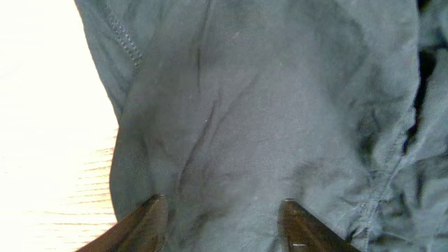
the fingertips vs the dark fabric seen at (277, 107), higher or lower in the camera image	lower
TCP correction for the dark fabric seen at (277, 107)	right by 4.4 cm, up by 0.3 cm
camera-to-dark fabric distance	18.9 cm
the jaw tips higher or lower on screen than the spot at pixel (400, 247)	higher
